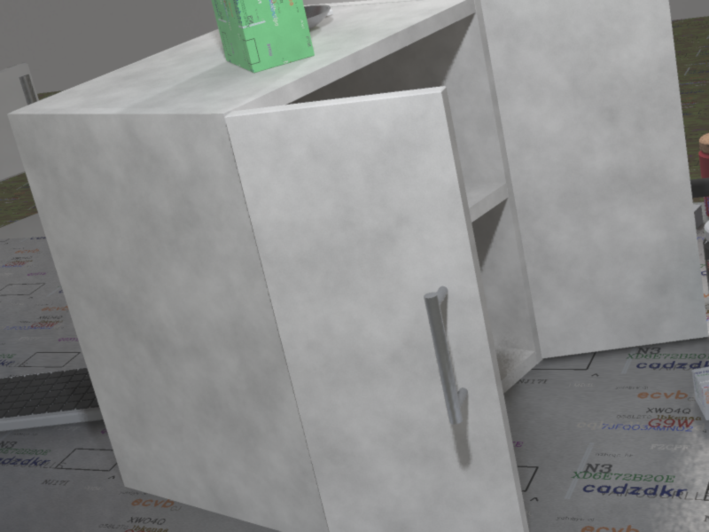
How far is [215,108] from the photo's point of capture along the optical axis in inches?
41.07

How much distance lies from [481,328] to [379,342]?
9.0cm

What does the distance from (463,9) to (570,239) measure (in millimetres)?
279

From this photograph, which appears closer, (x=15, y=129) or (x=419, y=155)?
(x=419, y=155)

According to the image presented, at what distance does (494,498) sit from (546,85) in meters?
0.45

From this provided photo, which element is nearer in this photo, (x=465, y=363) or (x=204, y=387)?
(x=465, y=363)

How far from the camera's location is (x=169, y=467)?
1286 millimetres

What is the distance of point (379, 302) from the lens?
1036 mm

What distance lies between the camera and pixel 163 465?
4.237ft

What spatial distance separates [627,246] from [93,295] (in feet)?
1.85

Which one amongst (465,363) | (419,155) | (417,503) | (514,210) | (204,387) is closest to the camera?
(419,155)

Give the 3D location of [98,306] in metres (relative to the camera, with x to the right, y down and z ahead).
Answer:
(-0.251, 0.040, 1.246)

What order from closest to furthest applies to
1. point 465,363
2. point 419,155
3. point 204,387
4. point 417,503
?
point 419,155
point 465,363
point 417,503
point 204,387

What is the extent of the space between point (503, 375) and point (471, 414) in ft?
1.09

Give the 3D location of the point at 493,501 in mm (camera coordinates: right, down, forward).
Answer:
(118, 200, 1079)

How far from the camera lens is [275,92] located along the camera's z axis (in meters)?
1.06

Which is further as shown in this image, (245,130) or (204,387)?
(204,387)

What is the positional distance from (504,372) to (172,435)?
37.0 cm

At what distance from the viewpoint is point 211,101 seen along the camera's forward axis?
3.524 ft

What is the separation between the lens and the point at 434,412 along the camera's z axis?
1062 mm

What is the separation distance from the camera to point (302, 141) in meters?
1.00

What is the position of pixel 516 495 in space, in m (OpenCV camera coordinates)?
(0.136, 0.193, 1.069)

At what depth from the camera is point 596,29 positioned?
1.28m
